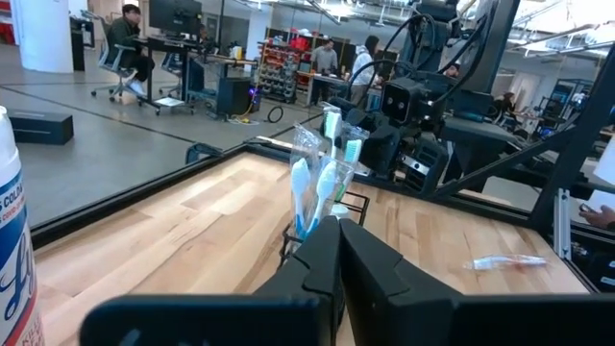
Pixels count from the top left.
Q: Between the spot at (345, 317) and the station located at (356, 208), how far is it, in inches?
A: 10 in
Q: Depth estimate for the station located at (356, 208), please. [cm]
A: 58 cm
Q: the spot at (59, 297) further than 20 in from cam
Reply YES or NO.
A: NO
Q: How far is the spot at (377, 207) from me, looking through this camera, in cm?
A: 62 cm
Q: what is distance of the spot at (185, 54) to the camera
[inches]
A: 139 in
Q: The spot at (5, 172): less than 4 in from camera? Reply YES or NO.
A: NO
